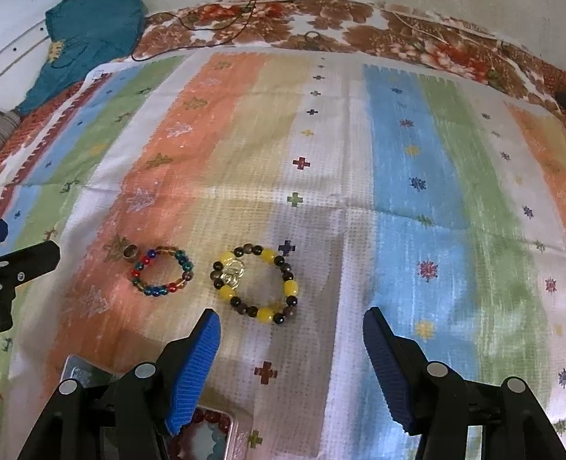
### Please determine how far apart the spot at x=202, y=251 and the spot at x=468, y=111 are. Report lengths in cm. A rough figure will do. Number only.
50

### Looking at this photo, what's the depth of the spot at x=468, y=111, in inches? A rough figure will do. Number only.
16

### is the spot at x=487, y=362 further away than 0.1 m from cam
yes

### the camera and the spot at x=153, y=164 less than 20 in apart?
yes

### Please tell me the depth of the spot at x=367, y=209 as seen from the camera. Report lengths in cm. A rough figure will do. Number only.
29

